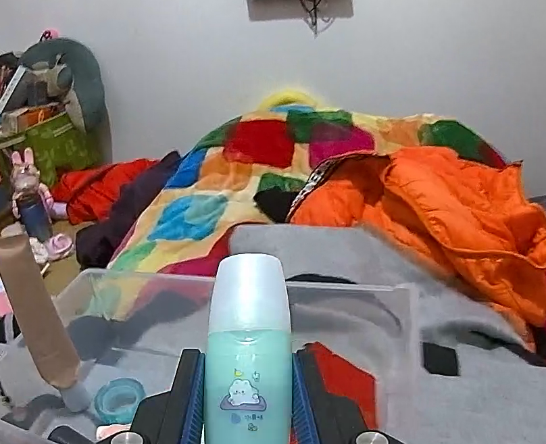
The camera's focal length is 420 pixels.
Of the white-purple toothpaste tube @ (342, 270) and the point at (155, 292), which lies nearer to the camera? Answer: Not in view.
Find the grey blanket. Give the pixel, then the depth in cm. Answer: (487, 407), 23.5 cm
Based on this photo, what's the distance between the point at (118, 10) and the beige tube @ (34, 311)? [cm] Answer: About 181.6 cm.
